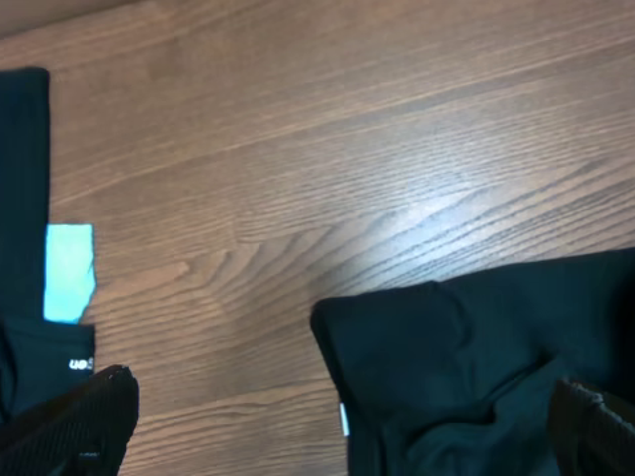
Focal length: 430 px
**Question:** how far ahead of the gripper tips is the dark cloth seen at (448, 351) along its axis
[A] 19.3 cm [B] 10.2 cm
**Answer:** [A]

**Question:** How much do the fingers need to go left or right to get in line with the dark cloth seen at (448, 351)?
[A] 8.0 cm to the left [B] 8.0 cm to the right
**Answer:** [B]

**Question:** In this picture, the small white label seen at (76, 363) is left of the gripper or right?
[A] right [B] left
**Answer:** [B]

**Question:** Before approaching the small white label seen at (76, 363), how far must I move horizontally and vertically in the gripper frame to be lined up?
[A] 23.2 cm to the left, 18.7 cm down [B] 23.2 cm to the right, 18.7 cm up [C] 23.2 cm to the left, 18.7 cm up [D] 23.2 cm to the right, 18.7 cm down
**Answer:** [A]

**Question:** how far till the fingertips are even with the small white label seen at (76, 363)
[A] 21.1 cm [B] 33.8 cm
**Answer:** [A]

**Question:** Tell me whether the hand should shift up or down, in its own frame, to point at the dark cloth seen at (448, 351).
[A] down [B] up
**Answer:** [A]

